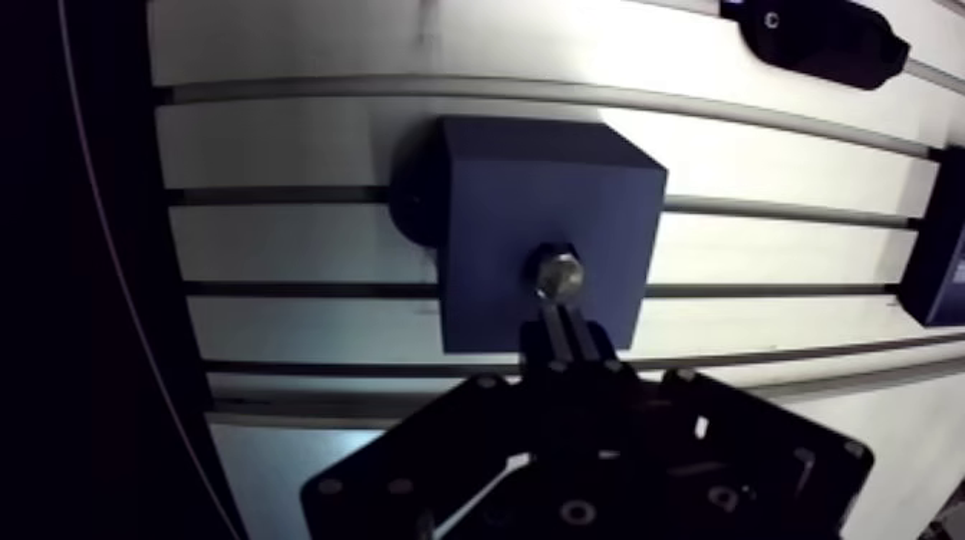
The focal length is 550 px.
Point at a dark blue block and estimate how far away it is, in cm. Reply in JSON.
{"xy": [555, 183], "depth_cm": 17.6}
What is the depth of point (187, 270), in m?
0.256
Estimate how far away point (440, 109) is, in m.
0.231
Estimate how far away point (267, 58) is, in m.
0.212
